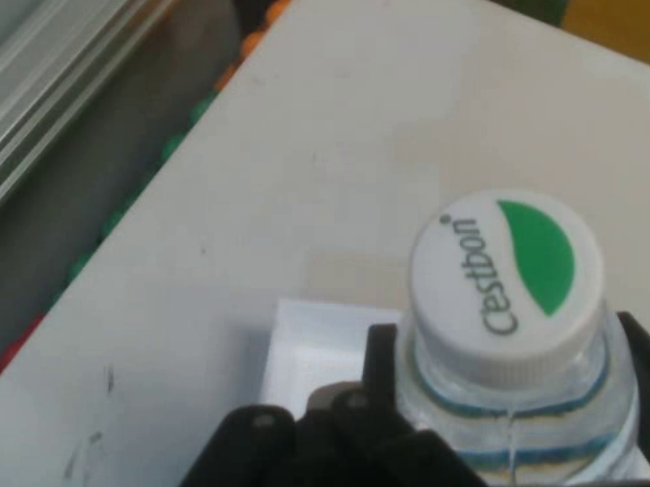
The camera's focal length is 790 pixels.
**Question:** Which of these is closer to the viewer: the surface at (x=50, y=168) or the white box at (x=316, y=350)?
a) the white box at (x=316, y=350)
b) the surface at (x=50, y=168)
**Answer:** a)

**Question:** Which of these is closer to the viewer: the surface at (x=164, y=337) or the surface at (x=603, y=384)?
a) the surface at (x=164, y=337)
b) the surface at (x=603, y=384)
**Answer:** b)

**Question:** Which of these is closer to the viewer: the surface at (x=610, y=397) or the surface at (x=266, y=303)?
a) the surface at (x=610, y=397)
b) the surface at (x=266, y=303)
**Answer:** a)

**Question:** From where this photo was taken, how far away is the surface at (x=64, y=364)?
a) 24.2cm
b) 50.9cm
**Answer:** b)

